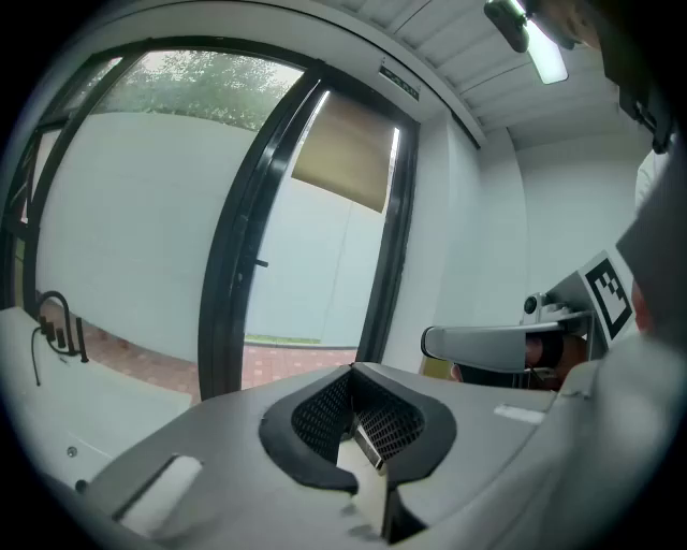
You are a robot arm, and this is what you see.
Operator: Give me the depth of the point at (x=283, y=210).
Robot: around 27.2 inches
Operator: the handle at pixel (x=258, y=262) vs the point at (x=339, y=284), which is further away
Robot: the point at (x=339, y=284)
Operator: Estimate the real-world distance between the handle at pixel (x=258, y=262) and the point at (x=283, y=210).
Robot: around 10.5 inches
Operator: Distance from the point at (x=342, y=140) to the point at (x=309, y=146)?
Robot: around 8.3 inches
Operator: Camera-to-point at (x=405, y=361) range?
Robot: around 29.6 inches
